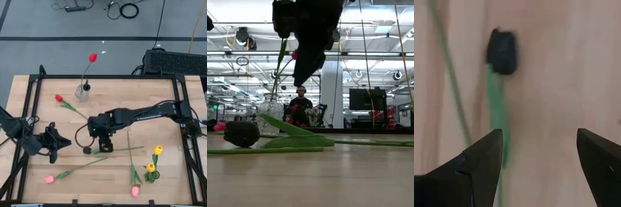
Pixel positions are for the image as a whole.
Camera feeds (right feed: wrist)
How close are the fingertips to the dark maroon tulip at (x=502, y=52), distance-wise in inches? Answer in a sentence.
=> Measured from the fingertips, the dark maroon tulip at (x=502, y=52) is 4.0 in away.
